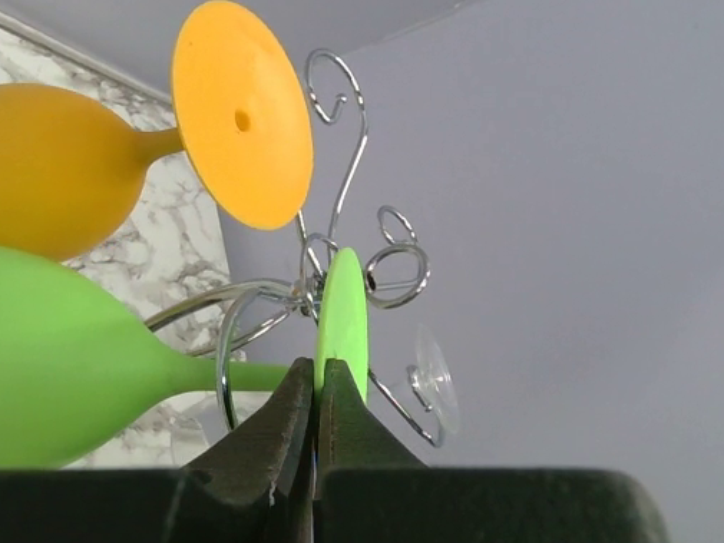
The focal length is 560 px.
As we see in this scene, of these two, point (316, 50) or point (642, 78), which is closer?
point (642, 78)

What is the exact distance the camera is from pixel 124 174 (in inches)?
8.42

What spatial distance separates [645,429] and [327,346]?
60.7 centimetres

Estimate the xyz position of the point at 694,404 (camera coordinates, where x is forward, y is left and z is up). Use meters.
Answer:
(0.609, -0.362, -0.145)

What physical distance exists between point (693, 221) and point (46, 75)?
0.698 m

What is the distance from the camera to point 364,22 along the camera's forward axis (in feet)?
2.331

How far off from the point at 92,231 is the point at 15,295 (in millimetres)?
66

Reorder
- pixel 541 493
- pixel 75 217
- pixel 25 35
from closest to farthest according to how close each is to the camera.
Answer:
pixel 541 493 < pixel 75 217 < pixel 25 35

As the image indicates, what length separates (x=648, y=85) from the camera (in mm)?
645

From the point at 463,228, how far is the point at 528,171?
102 mm

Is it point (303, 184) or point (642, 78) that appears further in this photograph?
point (642, 78)

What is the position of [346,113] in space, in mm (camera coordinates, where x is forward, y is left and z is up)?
(779, 22, 215)

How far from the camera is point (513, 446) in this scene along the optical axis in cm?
67.8

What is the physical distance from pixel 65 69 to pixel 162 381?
21.87 inches

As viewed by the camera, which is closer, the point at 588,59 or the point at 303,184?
the point at 303,184

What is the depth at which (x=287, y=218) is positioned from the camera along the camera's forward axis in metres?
0.207

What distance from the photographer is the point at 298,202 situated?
0.708 ft

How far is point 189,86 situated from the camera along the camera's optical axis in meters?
0.166

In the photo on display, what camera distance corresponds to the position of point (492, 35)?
71.2cm

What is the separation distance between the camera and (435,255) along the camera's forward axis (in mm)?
725

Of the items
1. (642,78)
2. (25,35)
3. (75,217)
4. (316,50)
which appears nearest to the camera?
(75,217)

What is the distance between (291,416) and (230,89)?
12.7cm

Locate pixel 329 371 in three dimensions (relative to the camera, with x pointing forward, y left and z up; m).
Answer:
(0.129, 0.008, -0.023)
